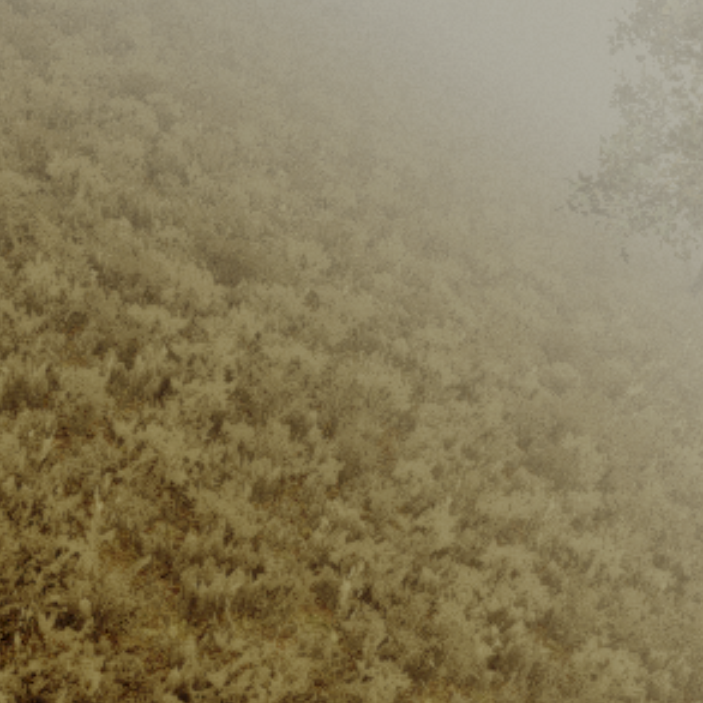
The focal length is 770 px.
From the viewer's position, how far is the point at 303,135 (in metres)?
15.6

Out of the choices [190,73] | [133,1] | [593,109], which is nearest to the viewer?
[190,73]

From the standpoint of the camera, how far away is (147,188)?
35.7 feet

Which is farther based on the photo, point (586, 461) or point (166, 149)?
point (166, 149)

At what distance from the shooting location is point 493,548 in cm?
651

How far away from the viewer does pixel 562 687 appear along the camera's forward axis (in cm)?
552

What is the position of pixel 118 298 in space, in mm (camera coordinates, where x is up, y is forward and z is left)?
(396, 8298, 2134)

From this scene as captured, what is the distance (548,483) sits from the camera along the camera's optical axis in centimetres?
830

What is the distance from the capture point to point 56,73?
1307 centimetres

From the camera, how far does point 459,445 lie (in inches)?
336

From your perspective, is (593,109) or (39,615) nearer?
(39,615)

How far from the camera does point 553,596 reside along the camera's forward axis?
651 centimetres

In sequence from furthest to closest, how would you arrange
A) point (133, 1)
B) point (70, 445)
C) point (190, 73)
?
point (133, 1) > point (190, 73) > point (70, 445)

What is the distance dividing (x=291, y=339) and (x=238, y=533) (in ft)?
12.0

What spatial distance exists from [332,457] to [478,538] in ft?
5.14

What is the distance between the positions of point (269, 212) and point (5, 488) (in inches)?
289

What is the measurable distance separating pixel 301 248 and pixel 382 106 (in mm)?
13837

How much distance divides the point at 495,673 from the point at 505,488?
241cm

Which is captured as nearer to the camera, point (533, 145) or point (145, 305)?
point (145, 305)

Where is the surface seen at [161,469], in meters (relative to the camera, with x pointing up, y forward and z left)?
(-0.92, 6.04, 1.35)

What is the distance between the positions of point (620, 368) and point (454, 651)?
8857 millimetres

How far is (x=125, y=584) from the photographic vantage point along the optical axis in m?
5.08

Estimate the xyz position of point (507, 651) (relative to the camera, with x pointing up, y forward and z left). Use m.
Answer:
(-2.42, 5.79, -1.24)
